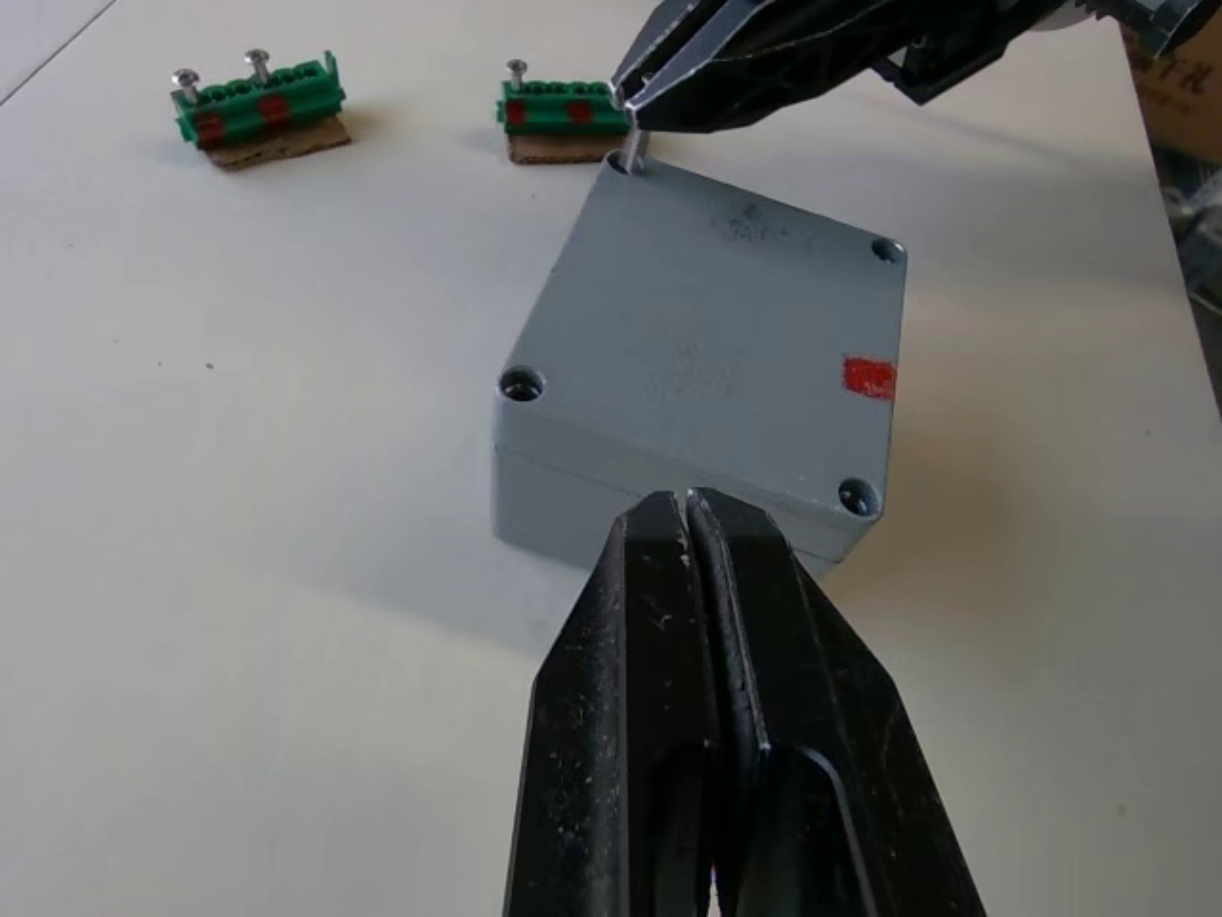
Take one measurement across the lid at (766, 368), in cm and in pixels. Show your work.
Real size: about 7.1 cm
Opposite edges: (542, 292), (890, 410)
Apparent size = sqrt((890 - 542)^2 + (410 - 292)^2) = 367 px
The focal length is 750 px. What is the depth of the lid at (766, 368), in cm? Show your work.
Distance from the camera = focal length * real size / apparent size = 750 * 7.1 / 367 = 14.5 cm
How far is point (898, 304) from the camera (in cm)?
16.1
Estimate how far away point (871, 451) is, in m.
0.139
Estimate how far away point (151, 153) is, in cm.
22.0
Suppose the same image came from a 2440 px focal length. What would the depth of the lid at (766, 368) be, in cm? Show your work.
Distance from the camera = focal length * real size / apparent size = 2440 * 7.1 / 367 = 47.2 cm
